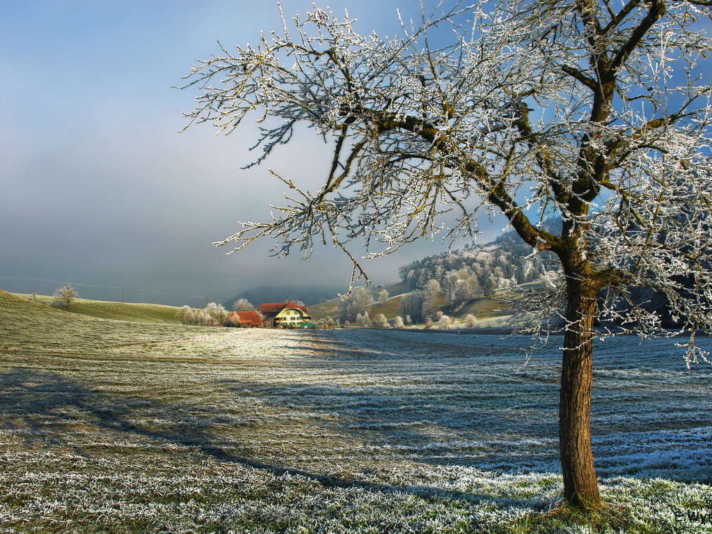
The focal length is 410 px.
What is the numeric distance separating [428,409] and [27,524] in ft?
36.4

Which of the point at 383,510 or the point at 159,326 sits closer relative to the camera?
the point at 383,510

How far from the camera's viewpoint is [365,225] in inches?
246

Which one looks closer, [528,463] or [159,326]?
[528,463]

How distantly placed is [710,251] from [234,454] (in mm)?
9823

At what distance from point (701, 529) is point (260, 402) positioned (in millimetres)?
12461

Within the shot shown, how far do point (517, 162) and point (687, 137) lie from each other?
2.14m

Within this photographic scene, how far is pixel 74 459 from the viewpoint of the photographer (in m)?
8.44

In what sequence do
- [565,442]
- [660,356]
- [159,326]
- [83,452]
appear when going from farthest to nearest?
1. [159,326]
2. [660,356]
3. [83,452]
4. [565,442]

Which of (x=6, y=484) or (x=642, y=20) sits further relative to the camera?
(x=6, y=484)

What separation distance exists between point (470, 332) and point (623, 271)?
57.4 meters

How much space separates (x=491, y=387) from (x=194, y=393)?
12.3 metres

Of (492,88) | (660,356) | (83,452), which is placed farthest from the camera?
(660,356)

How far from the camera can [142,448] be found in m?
9.45

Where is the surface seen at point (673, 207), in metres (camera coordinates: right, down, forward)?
(3.76, -0.71, 4.94)

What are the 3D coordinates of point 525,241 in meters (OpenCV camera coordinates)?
(2.28, -0.34, 5.59)

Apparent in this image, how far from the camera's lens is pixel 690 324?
5437 millimetres

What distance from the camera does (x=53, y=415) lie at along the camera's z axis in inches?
480

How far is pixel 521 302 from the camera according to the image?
6.31 m

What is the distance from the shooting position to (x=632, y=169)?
5.01 m

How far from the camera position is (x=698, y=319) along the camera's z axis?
5033mm

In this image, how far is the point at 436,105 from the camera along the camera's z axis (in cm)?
490

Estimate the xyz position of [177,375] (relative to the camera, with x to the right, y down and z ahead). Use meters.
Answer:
(-8.94, 5.44, 20.31)
